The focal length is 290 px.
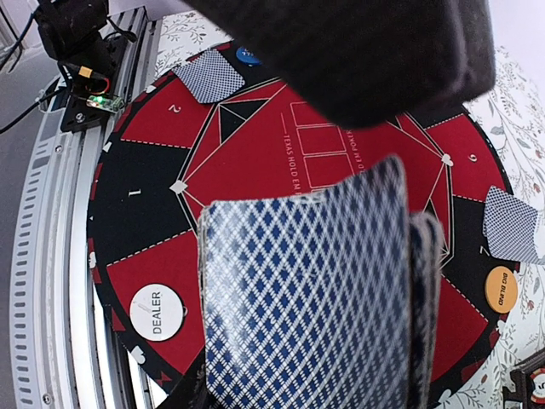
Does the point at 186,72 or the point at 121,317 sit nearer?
the point at 121,317

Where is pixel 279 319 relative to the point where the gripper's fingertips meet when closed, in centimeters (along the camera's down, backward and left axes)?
(-2.7, 3.3, 0.0)

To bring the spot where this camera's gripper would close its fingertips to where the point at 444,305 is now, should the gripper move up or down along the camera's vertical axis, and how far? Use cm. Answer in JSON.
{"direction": "down", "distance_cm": 4.0}

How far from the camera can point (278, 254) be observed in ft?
0.21

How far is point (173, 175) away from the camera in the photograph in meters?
0.27

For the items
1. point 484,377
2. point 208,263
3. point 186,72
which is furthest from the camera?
point 186,72

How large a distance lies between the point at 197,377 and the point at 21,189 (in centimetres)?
35.0

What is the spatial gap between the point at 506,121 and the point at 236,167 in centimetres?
40.2

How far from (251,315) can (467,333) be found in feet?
0.82

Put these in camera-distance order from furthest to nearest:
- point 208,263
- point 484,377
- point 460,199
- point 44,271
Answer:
point 460,199 > point 44,271 > point 484,377 > point 208,263

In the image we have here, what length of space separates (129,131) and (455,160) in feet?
1.22

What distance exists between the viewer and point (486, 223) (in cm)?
24.9

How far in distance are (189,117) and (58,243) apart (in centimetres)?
19.5

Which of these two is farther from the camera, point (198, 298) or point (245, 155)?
point (245, 155)

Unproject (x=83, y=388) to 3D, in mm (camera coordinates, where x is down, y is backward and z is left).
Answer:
(162, -178, 166)

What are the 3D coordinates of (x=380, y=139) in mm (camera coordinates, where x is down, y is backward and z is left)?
(-68, -294, -115)

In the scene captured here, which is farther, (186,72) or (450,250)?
(186,72)

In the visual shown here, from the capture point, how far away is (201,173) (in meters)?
0.27

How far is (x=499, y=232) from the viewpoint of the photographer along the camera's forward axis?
24.7cm

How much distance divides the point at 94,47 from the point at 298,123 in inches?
10.91

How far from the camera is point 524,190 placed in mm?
278

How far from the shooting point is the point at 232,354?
61mm

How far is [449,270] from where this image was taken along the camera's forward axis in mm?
233

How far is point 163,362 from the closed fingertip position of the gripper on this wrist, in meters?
0.15

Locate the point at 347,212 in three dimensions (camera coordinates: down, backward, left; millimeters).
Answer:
(2, -58, -15)

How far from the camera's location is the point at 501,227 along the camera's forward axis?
0.25 meters

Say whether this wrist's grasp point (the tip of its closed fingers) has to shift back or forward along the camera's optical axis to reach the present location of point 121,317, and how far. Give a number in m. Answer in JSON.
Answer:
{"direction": "forward", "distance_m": 0.115}
